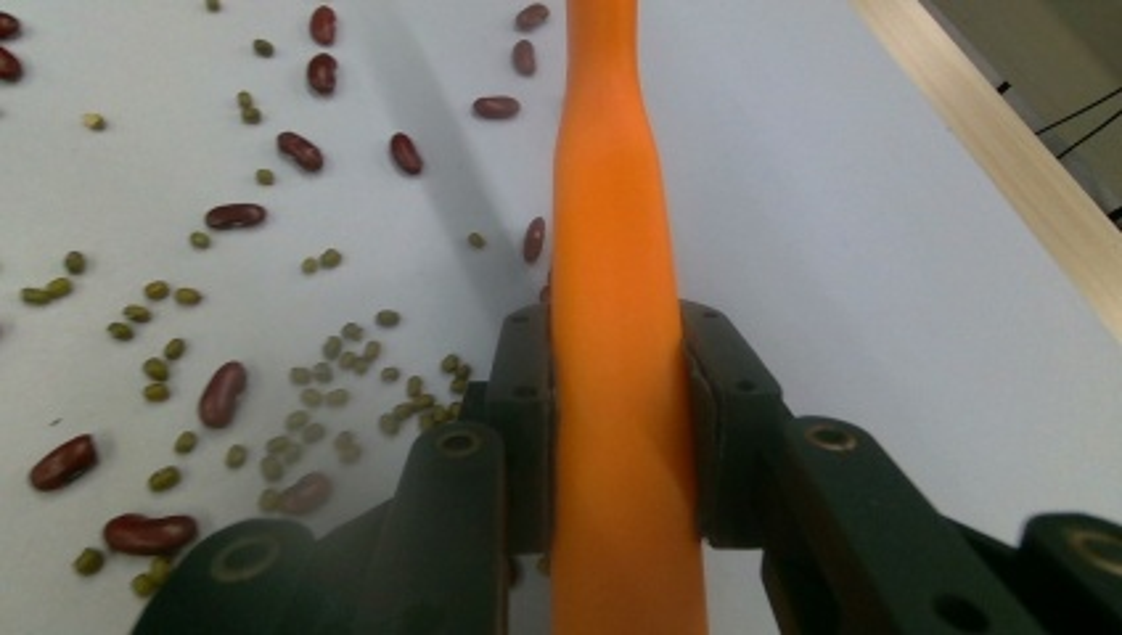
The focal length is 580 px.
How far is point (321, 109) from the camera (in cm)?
18.0
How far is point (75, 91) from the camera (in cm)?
16.2
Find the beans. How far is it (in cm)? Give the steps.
Position in the image: (226, 390)
Edges: (207, 427), (239, 363)
Span in pixels = √((239 - 207)² + (427 - 363)²) = 72 px
True span ≈ 1.6 cm
Distance = focal length · true span / span in pixels = 580 · 1.6 / 72 = 12.9 cm
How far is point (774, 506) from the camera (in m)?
0.070
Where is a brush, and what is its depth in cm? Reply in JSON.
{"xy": [615, 199], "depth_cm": 8.6}
